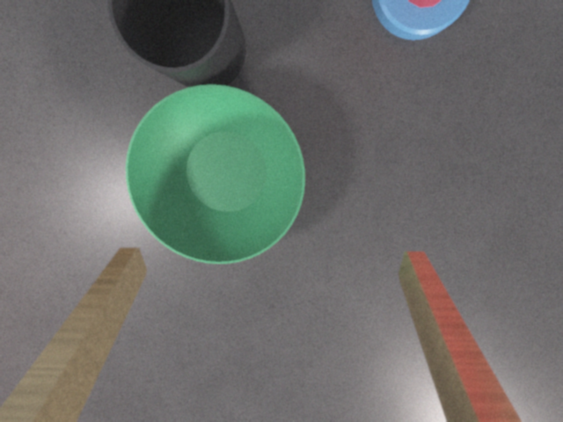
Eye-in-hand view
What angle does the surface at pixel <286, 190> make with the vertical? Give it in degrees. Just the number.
35
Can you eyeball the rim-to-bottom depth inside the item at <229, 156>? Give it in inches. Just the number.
2.3
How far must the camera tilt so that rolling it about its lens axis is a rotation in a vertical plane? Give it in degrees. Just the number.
77
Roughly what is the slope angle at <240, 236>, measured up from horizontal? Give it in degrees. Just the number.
55
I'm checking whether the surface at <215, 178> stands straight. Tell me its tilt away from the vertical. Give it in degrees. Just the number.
90
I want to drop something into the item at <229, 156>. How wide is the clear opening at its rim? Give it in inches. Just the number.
6.1
